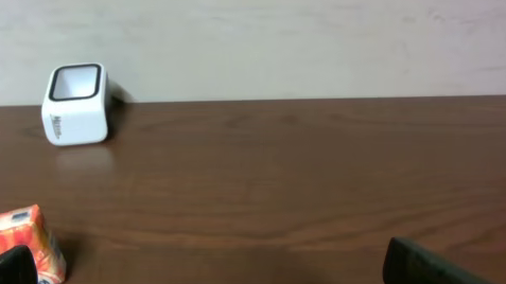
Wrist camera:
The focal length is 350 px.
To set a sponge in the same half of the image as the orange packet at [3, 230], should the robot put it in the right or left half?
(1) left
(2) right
1
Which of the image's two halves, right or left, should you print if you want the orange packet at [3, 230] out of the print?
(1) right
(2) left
1
